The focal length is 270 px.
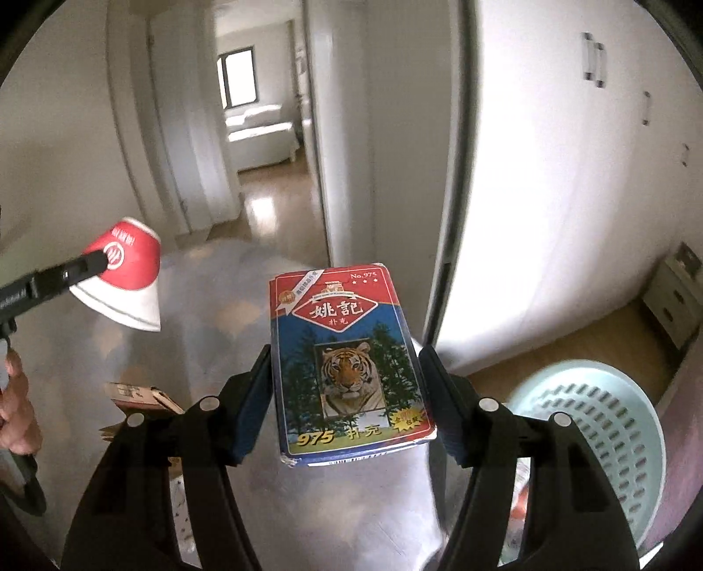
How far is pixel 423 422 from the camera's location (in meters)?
0.09

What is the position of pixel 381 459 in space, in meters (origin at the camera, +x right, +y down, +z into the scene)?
(0.022, 0.127, 0.168)

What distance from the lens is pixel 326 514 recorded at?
13.7cm

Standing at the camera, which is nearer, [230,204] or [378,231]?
[378,231]

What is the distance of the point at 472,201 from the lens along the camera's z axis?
0.41 metres

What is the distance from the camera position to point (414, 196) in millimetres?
631

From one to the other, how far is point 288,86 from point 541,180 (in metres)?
4.99

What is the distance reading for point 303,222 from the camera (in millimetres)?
2108

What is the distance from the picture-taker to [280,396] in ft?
0.30

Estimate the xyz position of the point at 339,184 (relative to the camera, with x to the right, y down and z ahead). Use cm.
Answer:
(-4.3, -37.9, 96.9)

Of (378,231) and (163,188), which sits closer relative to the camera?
(378,231)

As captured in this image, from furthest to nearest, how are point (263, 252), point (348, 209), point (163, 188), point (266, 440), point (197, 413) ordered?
point (163, 188) > point (348, 209) > point (263, 252) > point (266, 440) > point (197, 413)

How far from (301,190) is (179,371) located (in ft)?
8.67

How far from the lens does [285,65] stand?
351.0 cm

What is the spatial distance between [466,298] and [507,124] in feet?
1.26

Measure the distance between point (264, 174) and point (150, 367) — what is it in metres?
3.45

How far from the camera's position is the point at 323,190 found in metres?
0.98
